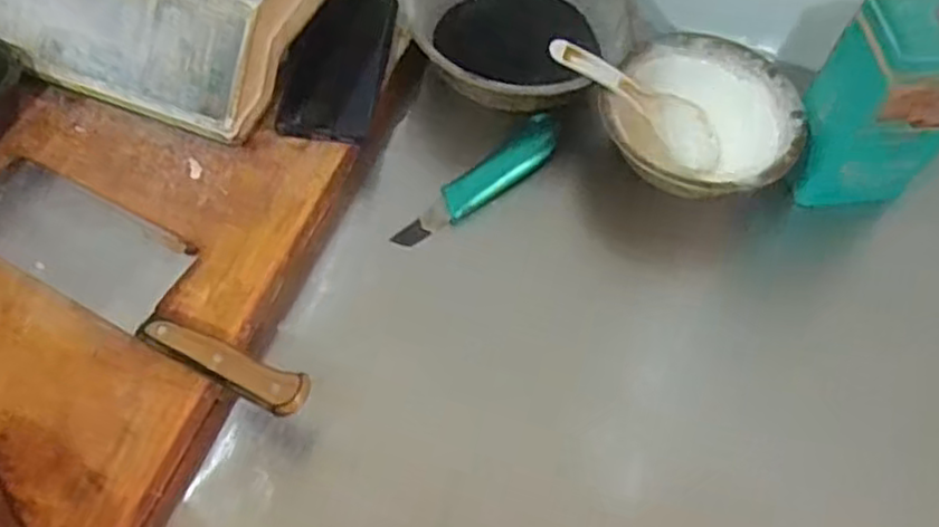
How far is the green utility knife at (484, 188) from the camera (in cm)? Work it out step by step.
Edge pixels: (405, 246), (558, 122)
Actual size across the line of sight ≈ 15.8 cm
Apparent size = √((558 - 405)² + (246 - 122)²) = 197 px
Focal length ≈ 780 px
Depth = focal length · actual size / apparent size = 780 · 15.8 / 197 = 62.6 cm
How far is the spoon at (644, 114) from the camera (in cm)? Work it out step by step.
Edge pixels: (549, 55), (718, 139)
Actual size across the line of sight ≈ 15.5 cm
Apparent size = √((718 - 549)² + (139 - 55)²) = 189 px
Depth = focal length · actual size / apparent size = 780 · 15.5 / 189 = 64.0 cm
